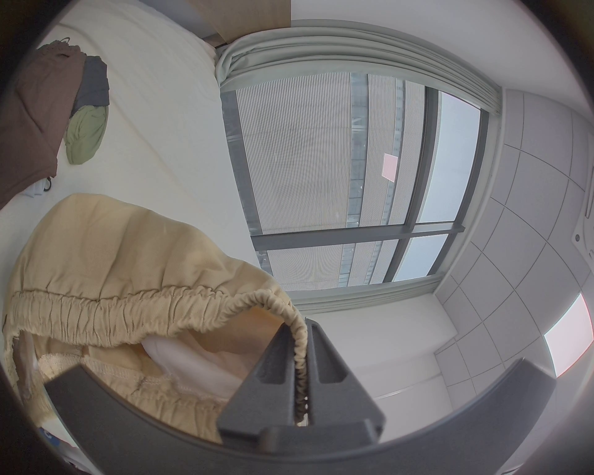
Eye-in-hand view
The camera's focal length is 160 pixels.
Prompt: Where along the depth axis is the spot at (x=333, y=260), counting from the camera? Reply in plain English.
Response: Maybe 1.7 m.

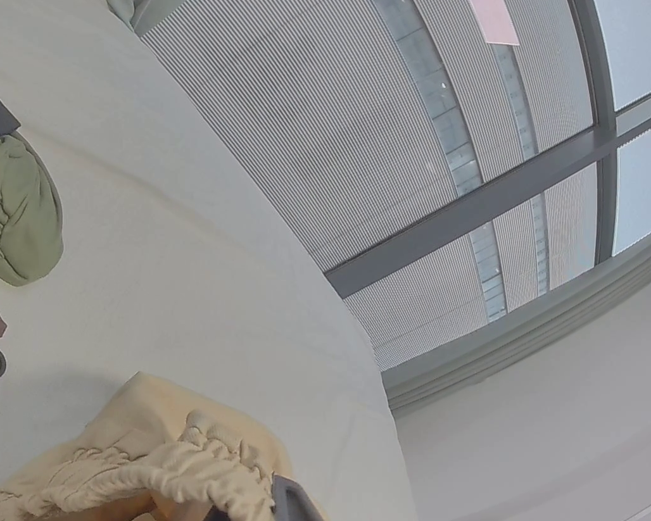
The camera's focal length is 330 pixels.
Prompt: Where along the depth axis is the spot at (x=73, y=184), counting from the camera? Reply in plain English.
Response: Maybe 0.3 m.

